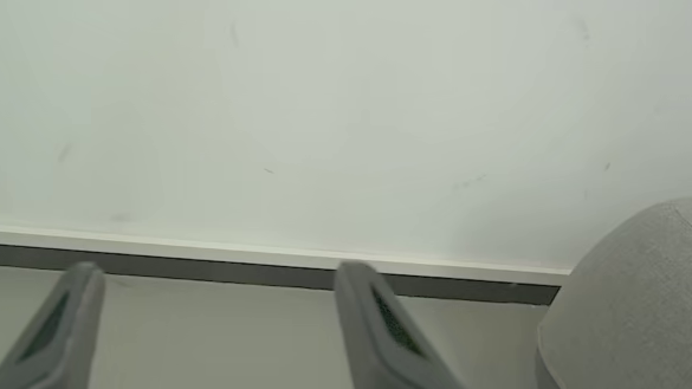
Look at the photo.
What distance separates the point at (369, 349) from the camera, in cm? ~9 centimeters
Depth of the point at (233, 265) from the viewer, in cm? ~85 centimeters
In this picture, how far from the camera is the point at (159, 188), in cm? ~77 centimeters
Check: the point at (609, 49) nearer than 200 centimeters to camera? yes
Distance, the point at (317, 90) to the point at (369, 349), in cm? ~68 centimeters
Distance from the point at (508, 316) to the point at (609, 49), in cm? ~41 centimeters
In the actual world, the point at (335, 62) is how far from the point at (159, 188), in cm? ~28 centimeters
For the point at (335, 62) and the point at (508, 316), whose distance to the camera is larger? the point at (508, 316)
